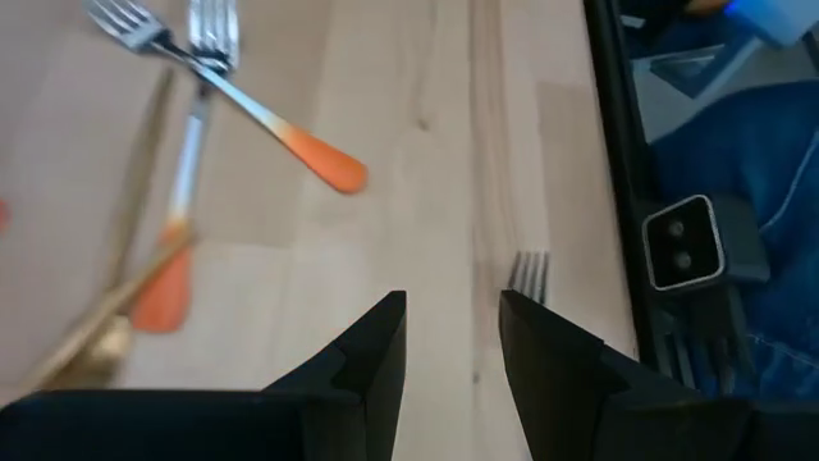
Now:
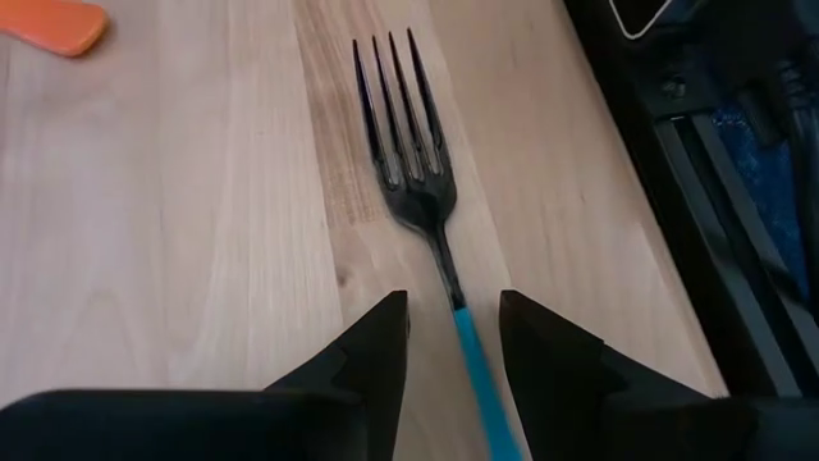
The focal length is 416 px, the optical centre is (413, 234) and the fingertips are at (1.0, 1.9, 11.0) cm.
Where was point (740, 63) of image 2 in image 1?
[704, 327]
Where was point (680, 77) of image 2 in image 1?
[672, 312]
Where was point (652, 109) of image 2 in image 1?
[654, 324]
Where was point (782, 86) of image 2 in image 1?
[722, 353]
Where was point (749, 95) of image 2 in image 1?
[704, 344]
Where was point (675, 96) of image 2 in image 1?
[667, 321]
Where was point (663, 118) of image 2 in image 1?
[659, 332]
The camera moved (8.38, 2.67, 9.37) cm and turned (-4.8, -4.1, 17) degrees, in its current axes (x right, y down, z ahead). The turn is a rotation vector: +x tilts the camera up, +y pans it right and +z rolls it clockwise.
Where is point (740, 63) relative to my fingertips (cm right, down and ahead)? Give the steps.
In image 1: (704, 327)
Lens distortion: small
Without the rotation = (704, 327) rotated by (4.8, 4.1, -17) degrees = (759, 198)
Shift in y = 198 − 63 = 135 px
Pixels from centre = 198 − 234 = -36 px
Depth = (focal length × move down − pixels from centre × move ahead) ÷ shift = (416 × 2.67 − (-36) × 9.37) ÷ 135 = (1110.72 − (-337.32)) ÷ 135 = 1448.04 ÷ 135 = 10.7 cm
Right of the camera = (x − centre x) × depth ÷ focal length = (740 − 413) × 10.7 ÷ 416 = 8.4 cm
Down from the camera = (y − centre y) × depth ÷ focal length = (63 − 234) × 10.7 ÷ 416 = -4.4 cm
Offset = (right, down, depth) − fingertips = (8.4, -4.4, 10.7) − (1.0, 1.9, 11.0) = (7.4, -6.3, -0.3) cm
If I closed now, would that point be between the fingertips? no
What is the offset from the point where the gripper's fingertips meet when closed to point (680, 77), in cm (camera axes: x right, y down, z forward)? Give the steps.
In image 1: (672, 312)
Lens distortion: small
Without the rotation = (672, 312) rotated by (4.8, 4.1, -17) degrees = (721, 193)
Shift in y = 193 − 77 = 116 px
Pixels from centre = 193 − 234 = -41 px
Depth = (focal length × move down − pixels from centre × move ahead) ÷ shift = (416 × 2.67 − (-41) × 9.37) ÷ 116 = (1110.72 − (-384.17)) ÷ 116 = 1494.89 ÷ 116 = 12.9 cm
Right of the camera = (x − centre x) × depth ÷ focal length = (680 − 413) × 12.9 ÷ 416 = 8.3 cm
Down from the camera = (y − centre y) × depth ÷ focal length = (77 − 234) × 12.9 ÷ 416 = -4.9 cm
Offset = (right, down, depth) − fingertips = (8.3, -4.9, 12.9) − (1.0, 1.9, 11.0) = (7.3, -6.8, 1.9) cm
If I closed now, would that point be between the fingertips? no
